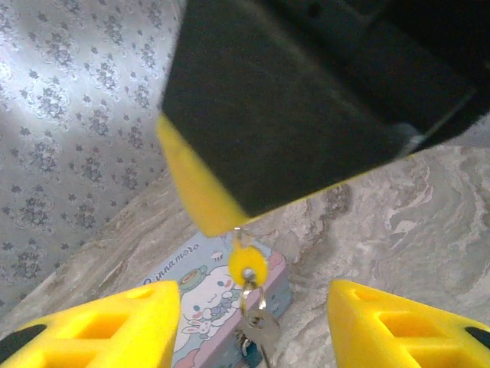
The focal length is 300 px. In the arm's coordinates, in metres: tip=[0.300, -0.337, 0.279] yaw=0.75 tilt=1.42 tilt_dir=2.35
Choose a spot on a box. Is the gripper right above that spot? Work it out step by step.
Box: at (210, 294)
Going straight down, the gripper lands at: (252, 297)
Offset right in the picture ~ -0.083 m
Offset up in the picture ~ 0.138 m
Picture right, in the arm's axes = (cos(yaw), sin(yaw)) = (cos(0.75), sin(0.75)) = (0.732, 0.682)
Picture up, in the arm's axes = (-sin(yaw), cos(yaw)) = (-0.682, 0.732)
Move = offset right * picture right + offset up * picture up = -0.083 * (0.732, 0.682) + 0.138 * (-0.682, 0.732) = (-0.155, 0.044) m
New position = tip + move = (0.300, -0.337) + (-0.155, 0.044) = (0.145, -0.293) m
Distance to move = sqrt((-0.155)**2 + 0.044**2) = 0.161 m
Lined up (within 0.02 m)? 0.161 >= 0.02, so no
